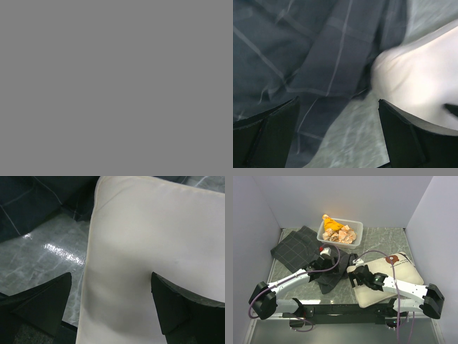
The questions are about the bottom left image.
the spot at column 33, row 301 vs the spot at column 110, row 239 nearer camera - The spot at column 33, row 301.
the spot at column 192, row 282 depth estimate - 165 mm.
closer: the spot at column 202, row 210 or the spot at column 63, row 308 - The spot at column 63, row 308.
the spot at column 192, row 282 distance from the spot at column 26, row 198 - 260 mm.
